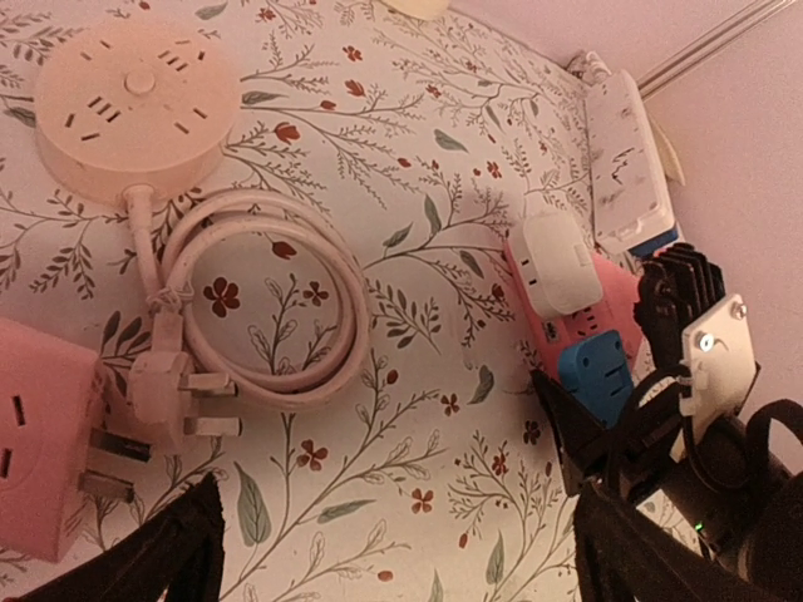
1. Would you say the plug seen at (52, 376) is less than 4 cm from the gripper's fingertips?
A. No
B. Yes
A.
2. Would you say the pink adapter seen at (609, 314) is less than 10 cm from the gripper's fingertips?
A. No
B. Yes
A.
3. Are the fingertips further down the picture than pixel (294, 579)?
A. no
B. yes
A.
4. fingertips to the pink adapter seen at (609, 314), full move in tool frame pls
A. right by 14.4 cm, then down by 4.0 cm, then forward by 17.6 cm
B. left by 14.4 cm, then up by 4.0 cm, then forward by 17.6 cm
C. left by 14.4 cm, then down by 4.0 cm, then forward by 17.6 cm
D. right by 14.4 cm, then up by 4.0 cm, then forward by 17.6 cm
A.
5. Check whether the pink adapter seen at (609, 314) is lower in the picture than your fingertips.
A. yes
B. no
B.
